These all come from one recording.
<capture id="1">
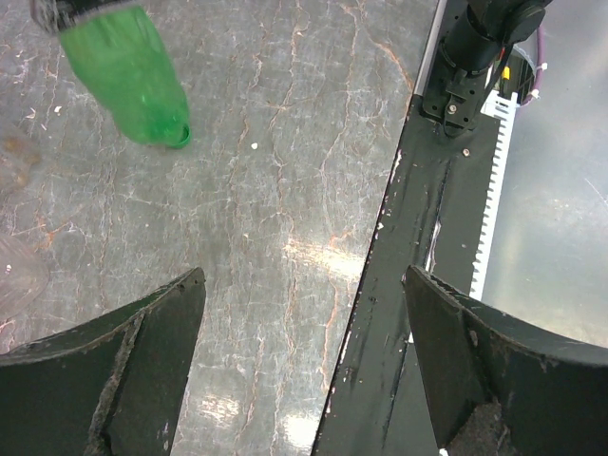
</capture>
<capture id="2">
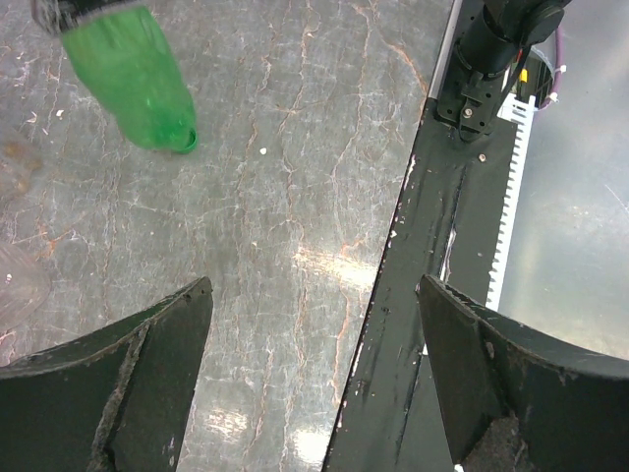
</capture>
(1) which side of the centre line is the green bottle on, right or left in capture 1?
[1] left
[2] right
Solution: 1
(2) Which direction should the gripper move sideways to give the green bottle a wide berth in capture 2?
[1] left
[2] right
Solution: 2
